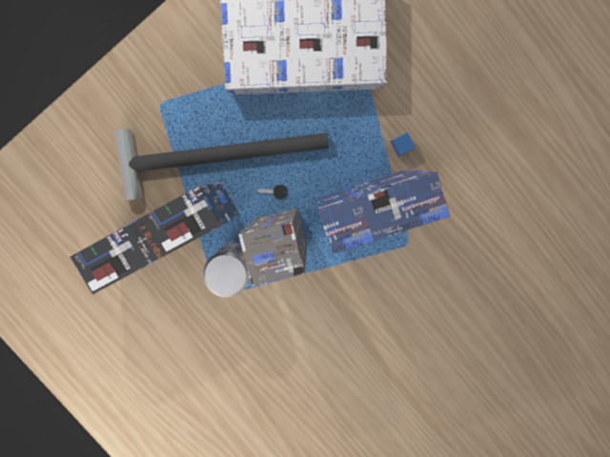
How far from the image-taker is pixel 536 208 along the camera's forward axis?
2.594ft

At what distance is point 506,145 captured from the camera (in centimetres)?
77.8

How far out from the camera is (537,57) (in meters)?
0.760

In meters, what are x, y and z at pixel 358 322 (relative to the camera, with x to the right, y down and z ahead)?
(0.091, 0.158, 0.821)

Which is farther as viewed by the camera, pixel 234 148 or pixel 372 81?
pixel 234 148

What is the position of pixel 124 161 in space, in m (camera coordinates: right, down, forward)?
(-0.284, -0.106, 0.767)

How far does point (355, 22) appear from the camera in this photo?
703mm

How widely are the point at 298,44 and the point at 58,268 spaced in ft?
1.760

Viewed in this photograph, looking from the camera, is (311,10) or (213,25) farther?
(213,25)

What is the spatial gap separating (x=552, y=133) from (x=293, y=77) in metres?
0.421

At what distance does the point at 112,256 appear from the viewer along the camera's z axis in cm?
65.1

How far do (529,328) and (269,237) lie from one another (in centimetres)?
49.4

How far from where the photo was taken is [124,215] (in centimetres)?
80.5

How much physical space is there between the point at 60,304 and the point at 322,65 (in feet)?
1.918

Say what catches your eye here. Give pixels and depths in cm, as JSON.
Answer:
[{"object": "box", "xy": [274, 247], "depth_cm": 61.1}, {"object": "hammer", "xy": [202, 155], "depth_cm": 76.4}, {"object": "key", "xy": [276, 191], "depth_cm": 79.1}, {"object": "can", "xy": [227, 270], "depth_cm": 68.9}]

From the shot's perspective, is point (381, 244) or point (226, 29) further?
point (381, 244)

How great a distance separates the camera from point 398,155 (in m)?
0.766

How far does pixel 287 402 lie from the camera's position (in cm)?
84.2
